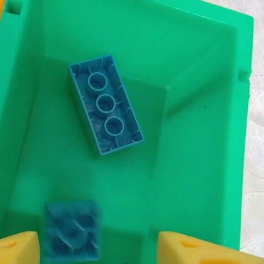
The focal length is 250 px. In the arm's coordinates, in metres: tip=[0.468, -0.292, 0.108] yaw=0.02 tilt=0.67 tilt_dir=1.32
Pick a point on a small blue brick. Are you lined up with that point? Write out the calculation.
Small blue brick: at (73, 231)
Where the gripper would land if lowered straight down: (78, 228)
Gap right in the image ~ -0.003 m
Gap up in the image ~ -0.002 m
Image right, in the arm's axes = (cos(yaw), sin(yaw)) = (cos(0.02), sin(0.02)) = (1.000, 0.020)
Image up, in the arm's axes = (-sin(yaw), cos(yaw)) = (-0.020, 1.000)
Move = gap right * image right + gap up * image up = -0.003 * (1.000, 0.020) + (-0.002) * (-0.020, 1.000) = (-0.003, -0.002) m
Target = tip + move = (0.468, -0.292) + (-0.003, -0.002) = (0.465, -0.294) m
Distance to move = sqrt((-0.003)**2 + (-0.002)**2) = 0.004 m
Lined up (within 0.02 m)? 0.004 < 0.02, so yes
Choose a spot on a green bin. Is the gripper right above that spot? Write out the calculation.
Green bin: at (194, 157)
Where the gripper would land if lowered straight down: (78, 228)
Gap right in the image ~ 0.062 m
Gap up in the image ~ 0.039 m
Image right, in the arm's axes = (cos(yaw), sin(yaw)) = (cos(0.02), sin(0.02)) = (1.000, 0.020)
Image up, in the arm's axes = (-sin(yaw), cos(yaw)) = (-0.020, 1.000)
Move = gap right * image right + gap up * image up = 0.062 * (1.000, 0.020) + 0.039 * (-0.020, 1.000) = (0.061, 0.040) m
Target = tip + move = (0.468, -0.292) + (0.061, 0.040) = (0.529, -0.252) m
Distance to move = sqrt(0.061**2 + 0.040**2) = 0.073 m
Lined up (within 0.02 m)? 0.073 >= 0.02, so no
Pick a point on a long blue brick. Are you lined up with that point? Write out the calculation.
Long blue brick: at (106, 103)
Where the gripper would land if lowered straight down: (78, 228)
Gap right in the image ~ 0.020 m
Gap up in the image ~ 0.080 m
Image right, in the arm's axes = (cos(yaw), sin(yaw)) = (cos(0.02), sin(0.02)) = (1.000, 0.020)
Image up, in the arm's axes = (-sin(yaw), cos(yaw)) = (-0.020, 1.000)
Move = gap right * image right + gap up * image up = 0.020 * (1.000, 0.020) + 0.080 * (-0.020, 1.000) = (0.018, 0.080) m
Target = tip + move = (0.468, -0.292) + (0.018, 0.080) = (0.486, -0.212) m
Distance to move = sqrt(0.018**2 + 0.080**2) = 0.082 m
Lined up (within 0.02 m)? 0.082 >= 0.02, so no
